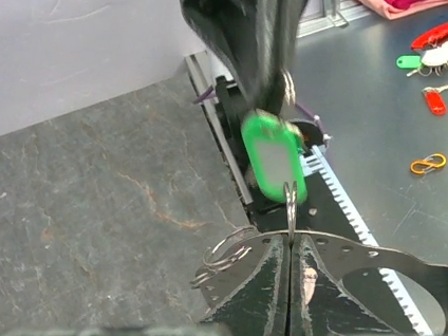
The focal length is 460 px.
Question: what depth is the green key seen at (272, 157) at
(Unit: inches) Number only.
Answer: 6.9

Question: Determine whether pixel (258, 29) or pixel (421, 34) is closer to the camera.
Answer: pixel (258, 29)

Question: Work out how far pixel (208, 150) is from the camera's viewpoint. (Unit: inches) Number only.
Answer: 28.0

